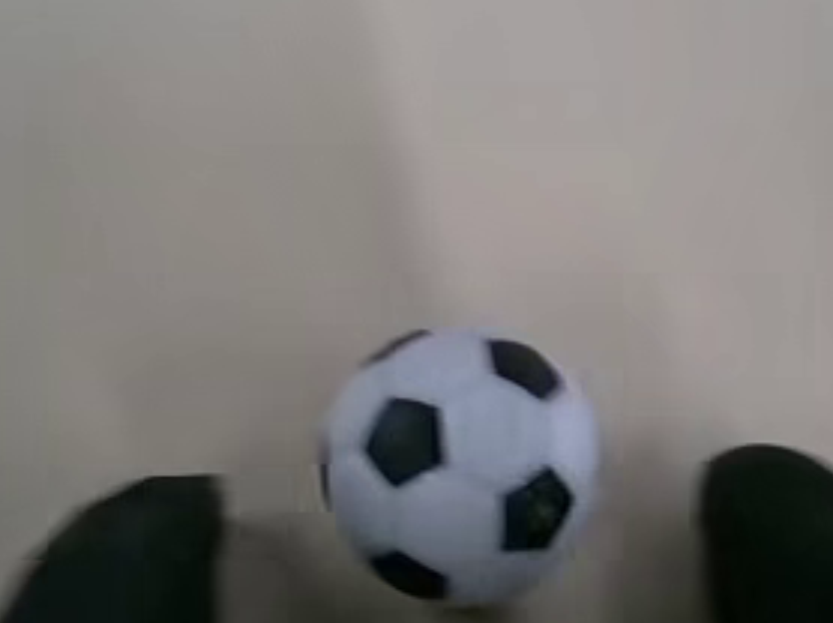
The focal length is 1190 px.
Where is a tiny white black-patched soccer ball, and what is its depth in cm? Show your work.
Pixel: (456, 465)
Edges: (321, 445), (595, 491)
Span in pixels = √((595 − 321)² + (491 − 445)²) = 278 px
True span ≈ 2.1 cm
Depth = focal length × true span / span in pixels = 1190 × 2.1 / 278 = 9.0 cm
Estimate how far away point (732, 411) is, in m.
0.112
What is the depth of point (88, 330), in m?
0.119
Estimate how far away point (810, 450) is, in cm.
10.9
